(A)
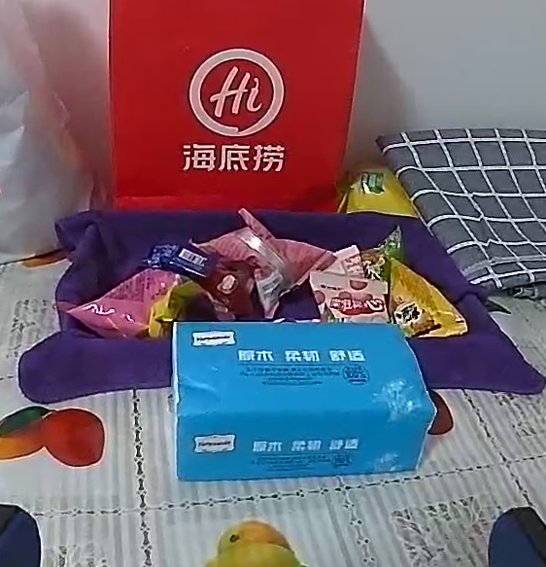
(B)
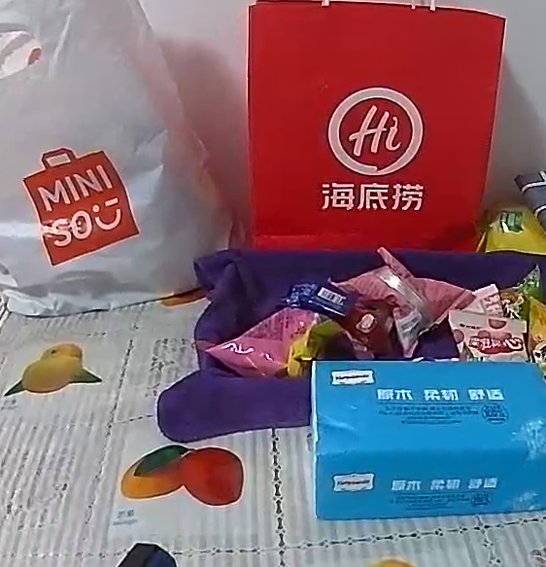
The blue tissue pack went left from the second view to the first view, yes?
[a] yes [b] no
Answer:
a
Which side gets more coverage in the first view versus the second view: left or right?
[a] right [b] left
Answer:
a
